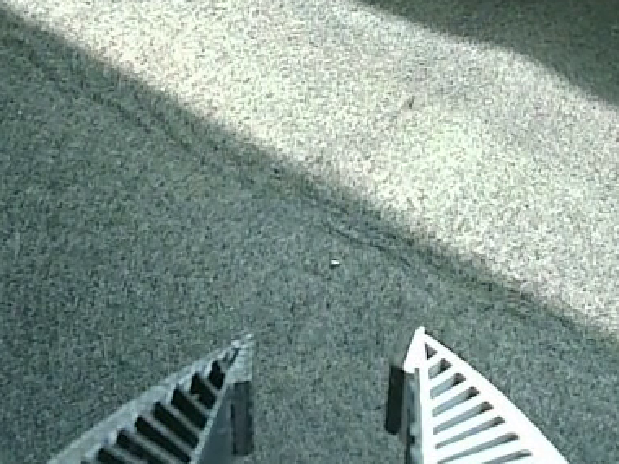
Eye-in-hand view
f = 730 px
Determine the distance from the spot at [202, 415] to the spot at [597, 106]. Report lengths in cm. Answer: 21.4 cm
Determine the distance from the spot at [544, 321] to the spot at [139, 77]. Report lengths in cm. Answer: 17.9 cm
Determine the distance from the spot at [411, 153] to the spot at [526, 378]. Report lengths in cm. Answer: 9.3 cm
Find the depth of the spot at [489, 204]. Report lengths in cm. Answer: 24.6 cm
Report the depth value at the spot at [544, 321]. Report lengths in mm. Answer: 216 mm
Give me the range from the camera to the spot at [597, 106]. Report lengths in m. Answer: 0.272 m
